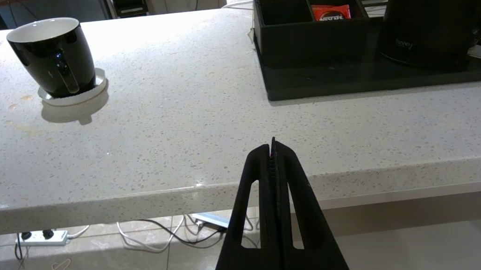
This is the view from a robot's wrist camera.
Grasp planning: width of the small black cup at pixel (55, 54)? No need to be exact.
Looks like 8 centimeters.
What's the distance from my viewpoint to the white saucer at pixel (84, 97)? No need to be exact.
Close to 41 centimeters.
